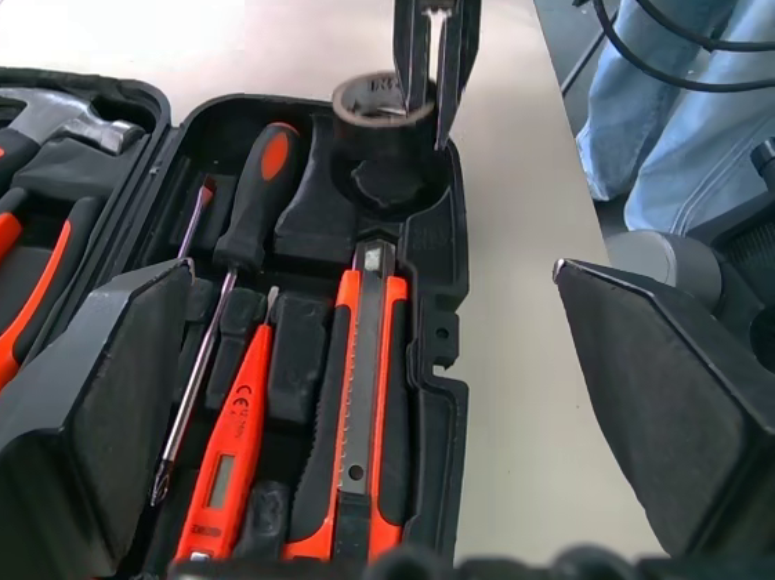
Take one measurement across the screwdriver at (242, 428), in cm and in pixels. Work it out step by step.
Actual size: about 1.6 cm
Endpoints: (217, 421), (261, 434)
Size in pixels = sqrt((261 - 217)^2 + (434 - 421)^2) = 46 px
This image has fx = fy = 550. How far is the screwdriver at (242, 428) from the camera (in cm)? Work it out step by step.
Distance = focal length * actual size / size in pixels = 550 * 1.6 / 46 = 19.1 cm
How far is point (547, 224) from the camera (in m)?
0.28
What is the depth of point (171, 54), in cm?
35.7
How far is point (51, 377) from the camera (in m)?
0.06
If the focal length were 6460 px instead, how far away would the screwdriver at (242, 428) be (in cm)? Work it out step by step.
Distance = focal length * actual size / size in pixels = 6460 * 1.6 / 46 = 224.7 cm
